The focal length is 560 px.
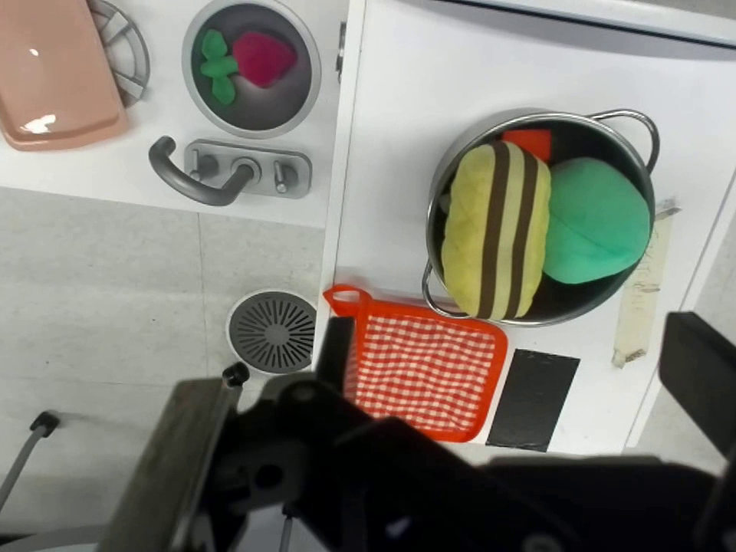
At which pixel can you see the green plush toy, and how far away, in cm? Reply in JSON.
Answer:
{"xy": [599, 221], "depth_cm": 27.5}

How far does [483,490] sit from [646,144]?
1.017 feet

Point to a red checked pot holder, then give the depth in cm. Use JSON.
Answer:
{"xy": [426, 369], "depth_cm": 39.2}

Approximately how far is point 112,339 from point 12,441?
17.89 inches

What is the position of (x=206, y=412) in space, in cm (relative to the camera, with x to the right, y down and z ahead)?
(-3.0, 2.5, 10.8)

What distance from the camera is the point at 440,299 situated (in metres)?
0.369

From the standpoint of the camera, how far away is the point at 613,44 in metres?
0.305

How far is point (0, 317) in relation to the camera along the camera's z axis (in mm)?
1402

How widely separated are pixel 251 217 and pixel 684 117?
0.553 metres

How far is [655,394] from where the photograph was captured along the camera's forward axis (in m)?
0.392

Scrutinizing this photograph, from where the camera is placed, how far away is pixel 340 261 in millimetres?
367

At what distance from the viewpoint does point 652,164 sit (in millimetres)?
329

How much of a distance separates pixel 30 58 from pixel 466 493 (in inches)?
30.22

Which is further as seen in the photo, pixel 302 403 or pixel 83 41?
pixel 83 41

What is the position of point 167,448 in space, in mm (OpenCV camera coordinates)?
(-34, 30, 99)

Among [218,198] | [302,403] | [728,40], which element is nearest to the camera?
[302,403]

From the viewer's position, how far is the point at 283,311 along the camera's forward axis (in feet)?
4.284

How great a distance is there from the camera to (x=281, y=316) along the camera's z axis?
1311mm

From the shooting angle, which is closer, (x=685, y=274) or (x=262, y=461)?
(x=262, y=461)
